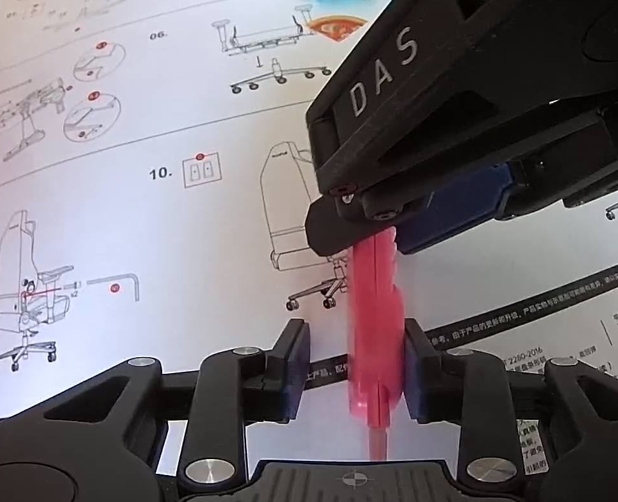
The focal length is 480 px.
whether point (615, 120) is farther from the viewer than point (531, 300)
No

What depth does the camera see point (27, 318) at? (Unit: cm) Just the number.
18.4

How far is point (222, 225) to point (91, 297)? (Unit: cm) Just the number.
6.5

Point (81, 177) vs point (91, 297): is the first one farther from the camera?
Yes

Please estimate how far point (531, 300) lies from point (615, 120). (Unit: cm) Just the number.
11.0

